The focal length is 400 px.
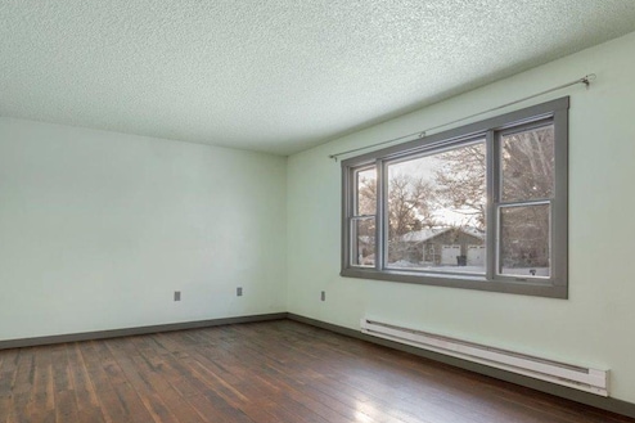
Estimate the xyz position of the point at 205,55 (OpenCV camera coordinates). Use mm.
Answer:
(-817, -1125, 3006)

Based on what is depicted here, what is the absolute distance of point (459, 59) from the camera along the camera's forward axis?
3.05m

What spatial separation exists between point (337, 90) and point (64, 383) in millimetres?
3336

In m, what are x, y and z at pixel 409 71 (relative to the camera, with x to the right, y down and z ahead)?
(0.73, -1.10, 3.25)

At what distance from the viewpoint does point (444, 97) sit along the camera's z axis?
380cm

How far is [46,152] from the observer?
462 cm

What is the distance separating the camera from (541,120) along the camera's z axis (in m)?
3.18

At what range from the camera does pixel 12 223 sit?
4.36 meters

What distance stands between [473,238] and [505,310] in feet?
2.35

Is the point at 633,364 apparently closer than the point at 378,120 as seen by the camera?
Yes

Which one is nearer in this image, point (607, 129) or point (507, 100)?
point (607, 129)

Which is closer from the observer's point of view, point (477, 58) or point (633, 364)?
point (633, 364)

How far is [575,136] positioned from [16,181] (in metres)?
5.34

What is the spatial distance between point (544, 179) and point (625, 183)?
0.56 meters

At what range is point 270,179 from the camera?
618 centimetres

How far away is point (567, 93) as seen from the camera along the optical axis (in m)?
2.97

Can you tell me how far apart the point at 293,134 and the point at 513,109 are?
2.60 meters

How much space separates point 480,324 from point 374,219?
179 cm

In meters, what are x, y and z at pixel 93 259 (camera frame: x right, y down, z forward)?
(-2.66, 0.57, 4.77)

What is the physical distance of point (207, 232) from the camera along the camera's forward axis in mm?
5580

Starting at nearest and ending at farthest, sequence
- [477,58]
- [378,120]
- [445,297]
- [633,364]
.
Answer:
1. [633,364]
2. [477,58]
3. [445,297]
4. [378,120]

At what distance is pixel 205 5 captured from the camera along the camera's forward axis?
2390 millimetres

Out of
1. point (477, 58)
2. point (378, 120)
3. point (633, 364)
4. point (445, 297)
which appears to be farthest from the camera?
point (378, 120)
